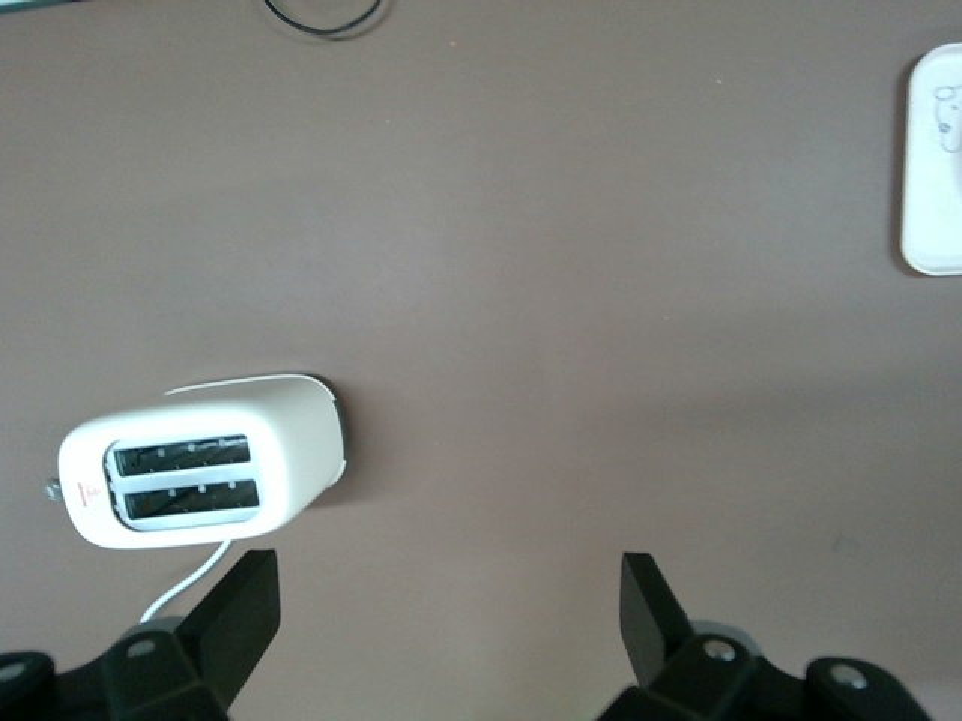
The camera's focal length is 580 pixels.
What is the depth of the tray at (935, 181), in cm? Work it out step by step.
True span ≈ 21.7 cm
Edge pixels: (930, 51), (930, 275)
Span in the image = 275 − 51 = 224 px
Distance = focal length × true span / span in the image = 580 × 21.7 / 224 = 56.2 cm
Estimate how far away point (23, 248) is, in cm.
66.8
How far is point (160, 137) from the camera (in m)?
0.640
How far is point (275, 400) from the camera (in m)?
0.551
